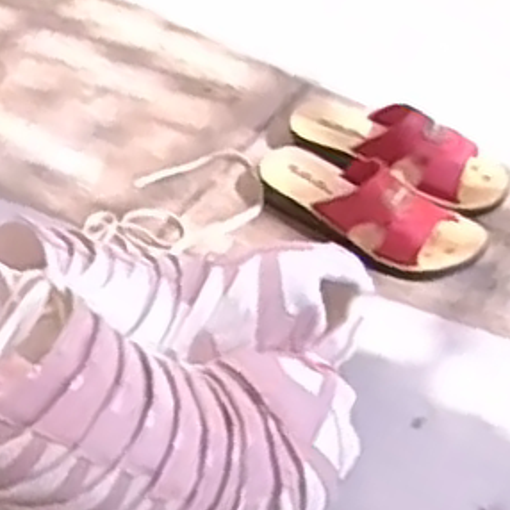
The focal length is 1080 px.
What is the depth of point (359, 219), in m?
1.007
